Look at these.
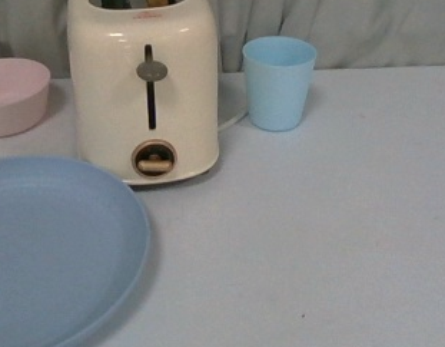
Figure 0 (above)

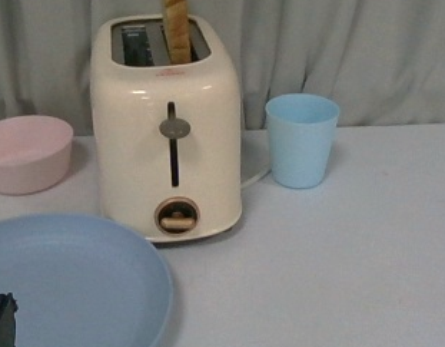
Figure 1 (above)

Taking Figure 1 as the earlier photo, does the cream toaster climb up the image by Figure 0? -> yes
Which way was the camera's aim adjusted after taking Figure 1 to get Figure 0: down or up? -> down
